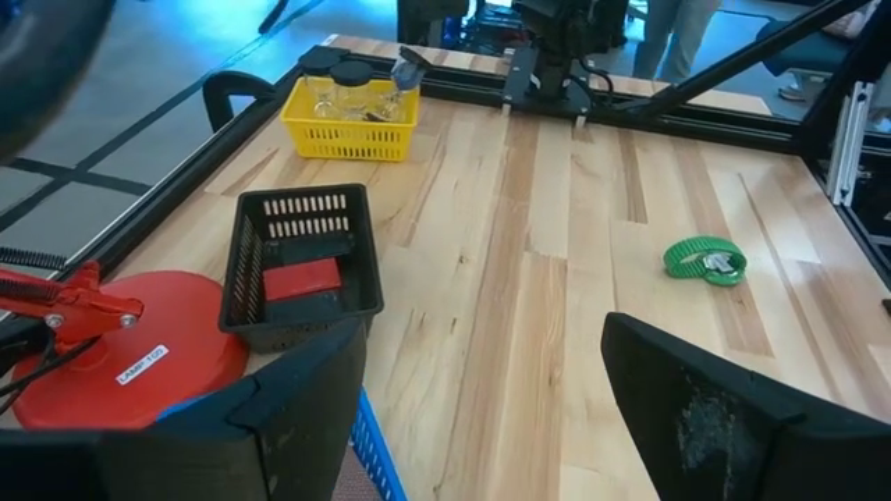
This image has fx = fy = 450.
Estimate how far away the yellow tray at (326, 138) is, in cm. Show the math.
True size ≈ 15.7 cm
Edge pixels: (280, 115), (413, 128)
Size in the image = √((413 − 280)² + (128 − 115)²) = 134 px
Distance = focal length × true size ÷ size in the image = 450 × 15.7 ÷ 134 = 52.7 cm
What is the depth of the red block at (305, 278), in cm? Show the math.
True size ≈ 6.0 cm
Edge pixels: (265, 286), (337, 272)
Size in the image = √((337 − 265)² + (286 − 272)²) = 73 px
Distance = focal length × true size ÷ size in the image = 450 × 6.0 ÷ 73 = 37.0 cm
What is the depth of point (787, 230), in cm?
50.1
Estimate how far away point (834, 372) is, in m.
0.370
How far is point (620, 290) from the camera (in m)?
0.423
